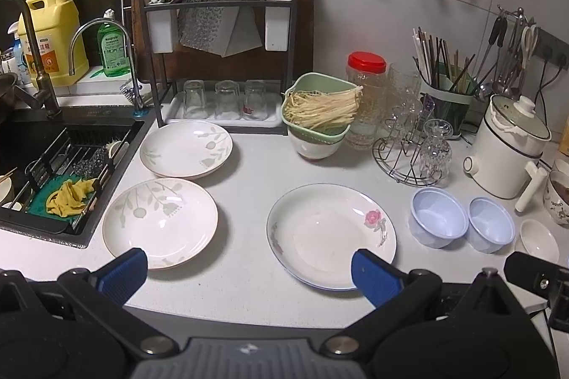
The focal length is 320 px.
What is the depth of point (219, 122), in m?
0.70
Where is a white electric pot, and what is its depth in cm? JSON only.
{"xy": [511, 141], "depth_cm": 47.4}
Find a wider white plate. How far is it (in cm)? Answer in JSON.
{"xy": [192, 148], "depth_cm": 65.2}
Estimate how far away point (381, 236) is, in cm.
46.7
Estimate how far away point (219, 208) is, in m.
0.54
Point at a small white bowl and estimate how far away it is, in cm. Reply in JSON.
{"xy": [314, 150], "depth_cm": 58.1}
